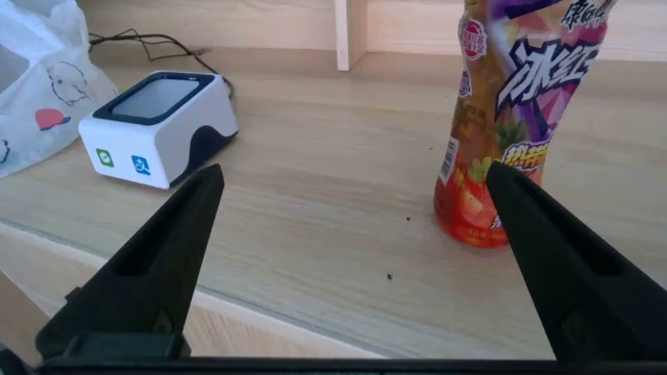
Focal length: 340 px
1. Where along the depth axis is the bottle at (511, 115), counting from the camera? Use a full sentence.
Relative to the camera, the bottle at (511, 115) sits at a depth of 16 cm.
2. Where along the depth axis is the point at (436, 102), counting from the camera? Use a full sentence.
Relative to the camera, the point at (436, 102) sits at a depth of 40 cm.
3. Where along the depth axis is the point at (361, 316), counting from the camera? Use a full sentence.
Relative to the camera, the point at (361, 316) sits at a depth of 20 cm.
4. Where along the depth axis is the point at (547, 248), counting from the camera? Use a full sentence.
Relative to the camera, the point at (547, 248) sits at a depth of 9 cm.
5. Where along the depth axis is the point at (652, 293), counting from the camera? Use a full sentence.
Relative to the camera, the point at (652, 293) sits at a depth of 7 cm.
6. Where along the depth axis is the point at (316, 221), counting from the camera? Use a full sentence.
Relative to the camera, the point at (316, 221) sits at a depth of 27 cm.
